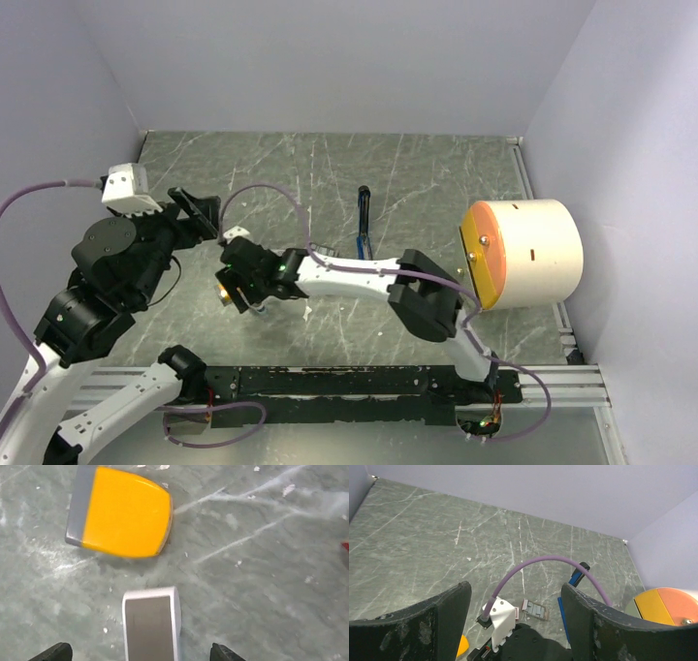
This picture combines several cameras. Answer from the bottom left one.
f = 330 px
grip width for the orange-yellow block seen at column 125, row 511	5.4 centimeters
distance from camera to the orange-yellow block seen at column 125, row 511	17.0 centimeters
